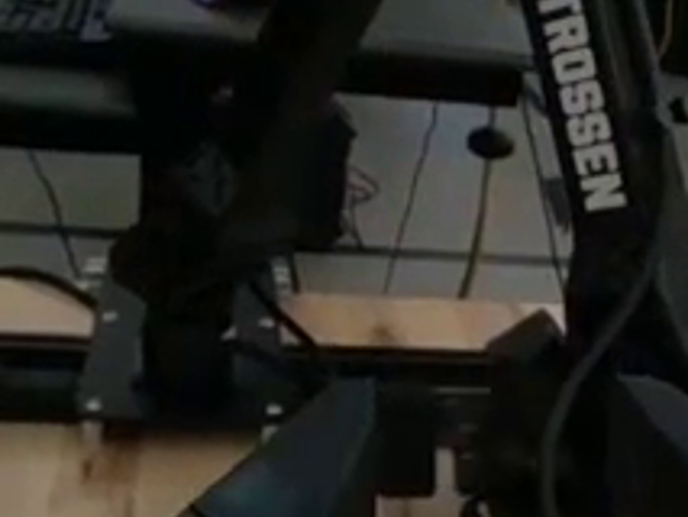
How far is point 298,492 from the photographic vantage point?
0.078 meters

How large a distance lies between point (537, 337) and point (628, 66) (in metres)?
0.128

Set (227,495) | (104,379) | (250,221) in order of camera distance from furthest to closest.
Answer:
(104,379), (250,221), (227,495)

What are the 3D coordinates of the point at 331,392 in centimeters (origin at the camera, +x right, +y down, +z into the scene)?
(-0.1, 1.3, 10.0)

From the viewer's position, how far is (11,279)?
796mm

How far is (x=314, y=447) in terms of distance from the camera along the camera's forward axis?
0.087 metres

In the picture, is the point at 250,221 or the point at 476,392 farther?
the point at 476,392

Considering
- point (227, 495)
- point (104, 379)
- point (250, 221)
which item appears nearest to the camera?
point (227, 495)

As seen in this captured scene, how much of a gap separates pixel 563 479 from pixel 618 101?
16.4 cm

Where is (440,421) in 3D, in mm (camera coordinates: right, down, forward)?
(57, 95, 611)

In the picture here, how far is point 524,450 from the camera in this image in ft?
1.522

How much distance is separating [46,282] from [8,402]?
169 millimetres

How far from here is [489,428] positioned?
1.592ft

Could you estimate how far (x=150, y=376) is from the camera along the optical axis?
65.3 cm

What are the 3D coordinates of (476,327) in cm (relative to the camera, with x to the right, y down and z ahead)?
(10.3, 5.3, 80.4)

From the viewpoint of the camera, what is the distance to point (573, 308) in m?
0.434

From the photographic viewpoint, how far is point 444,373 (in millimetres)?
728

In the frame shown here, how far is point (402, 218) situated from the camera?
9.972 feet

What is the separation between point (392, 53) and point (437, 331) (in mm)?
337

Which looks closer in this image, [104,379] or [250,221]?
[250,221]

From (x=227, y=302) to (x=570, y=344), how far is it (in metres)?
0.264
